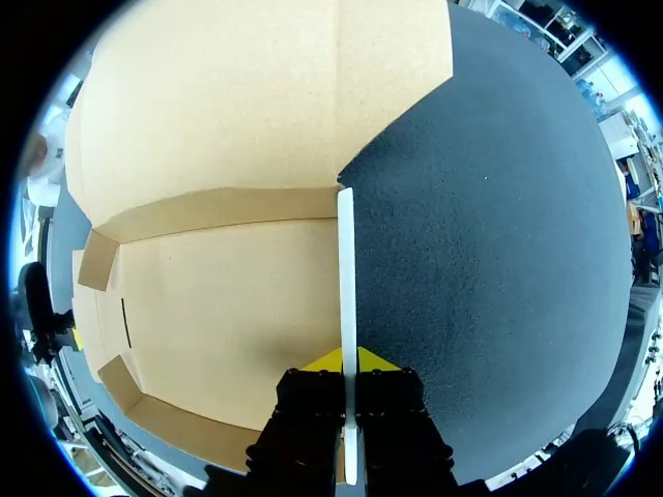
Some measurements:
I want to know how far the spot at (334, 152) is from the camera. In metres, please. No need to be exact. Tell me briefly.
Looks like 0.11 m.

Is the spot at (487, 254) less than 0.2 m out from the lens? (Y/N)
Y.

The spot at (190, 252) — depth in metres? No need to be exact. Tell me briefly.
0.11 m.

